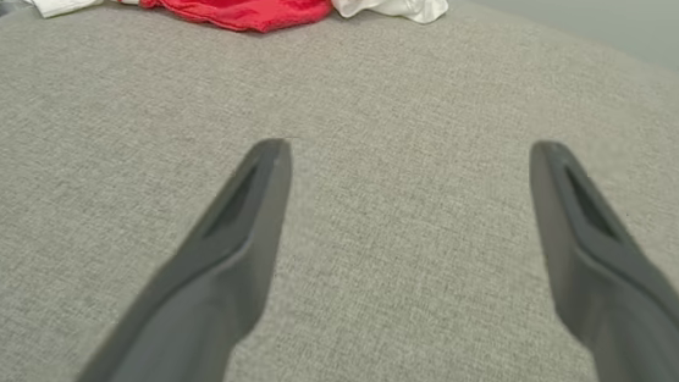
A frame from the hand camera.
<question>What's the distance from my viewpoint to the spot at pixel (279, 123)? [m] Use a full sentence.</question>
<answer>Seen from the camera, the spot at pixel (279, 123) lies at a depth of 0.298 metres.</answer>
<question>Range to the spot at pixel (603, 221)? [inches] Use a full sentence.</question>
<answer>The spot at pixel (603, 221) lies at roughly 3.3 inches from the camera.</answer>
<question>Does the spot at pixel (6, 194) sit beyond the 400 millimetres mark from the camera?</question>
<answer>no</answer>
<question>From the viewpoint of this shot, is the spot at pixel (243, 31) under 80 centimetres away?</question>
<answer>yes</answer>
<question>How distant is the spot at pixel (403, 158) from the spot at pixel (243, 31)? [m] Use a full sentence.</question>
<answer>A string stretched from the spot at pixel (243, 31) to the spot at pixel (403, 158) would measure 0.143 metres.</answer>
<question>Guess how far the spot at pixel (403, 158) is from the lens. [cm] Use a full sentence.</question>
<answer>The spot at pixel (403, 158) appears at a camera distance of 29.1 centimetres.</answer>
